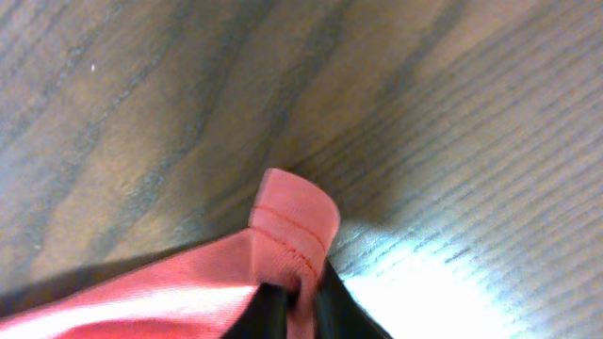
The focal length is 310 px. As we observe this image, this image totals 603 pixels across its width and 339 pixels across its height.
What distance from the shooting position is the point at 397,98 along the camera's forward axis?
8.9 centimetres

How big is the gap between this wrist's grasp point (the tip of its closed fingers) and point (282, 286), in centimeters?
2.0

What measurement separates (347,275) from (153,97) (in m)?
0.085

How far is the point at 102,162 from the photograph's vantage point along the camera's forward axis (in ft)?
0.338

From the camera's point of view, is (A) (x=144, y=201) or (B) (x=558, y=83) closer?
(B) (x=558, y=83)

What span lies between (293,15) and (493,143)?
6.9 cm

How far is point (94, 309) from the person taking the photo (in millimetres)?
111

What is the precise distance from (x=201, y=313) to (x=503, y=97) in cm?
12.0

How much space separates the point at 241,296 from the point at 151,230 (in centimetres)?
3.9

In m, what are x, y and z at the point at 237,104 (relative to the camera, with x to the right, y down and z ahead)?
(-0.019, -0.020, 0.094)

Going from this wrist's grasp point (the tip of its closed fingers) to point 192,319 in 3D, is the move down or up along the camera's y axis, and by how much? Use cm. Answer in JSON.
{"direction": "down", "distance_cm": 2.0}

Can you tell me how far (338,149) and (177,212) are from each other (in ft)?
0.191

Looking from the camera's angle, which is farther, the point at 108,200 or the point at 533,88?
the point at 108,200

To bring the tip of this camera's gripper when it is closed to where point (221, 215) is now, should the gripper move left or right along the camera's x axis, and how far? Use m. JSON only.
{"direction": "left", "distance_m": 0.025}

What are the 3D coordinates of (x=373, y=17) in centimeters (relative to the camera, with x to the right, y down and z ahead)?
(2.1, -4.2, 8.5)

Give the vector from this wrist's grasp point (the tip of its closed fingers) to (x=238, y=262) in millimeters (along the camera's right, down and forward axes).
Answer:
(-20, -3, 8)

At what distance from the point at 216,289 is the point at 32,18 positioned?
0.105 metres

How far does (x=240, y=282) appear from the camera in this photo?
0.103 m

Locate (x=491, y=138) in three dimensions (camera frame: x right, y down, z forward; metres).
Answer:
(0.056, -0.009, 0.088)

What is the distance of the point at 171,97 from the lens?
0.314 feet

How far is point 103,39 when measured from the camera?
94mm

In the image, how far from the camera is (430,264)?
0.321ft

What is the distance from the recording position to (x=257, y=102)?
0.093 m

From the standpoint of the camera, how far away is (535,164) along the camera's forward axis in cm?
8.8

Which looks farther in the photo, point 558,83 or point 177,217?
point 177,217
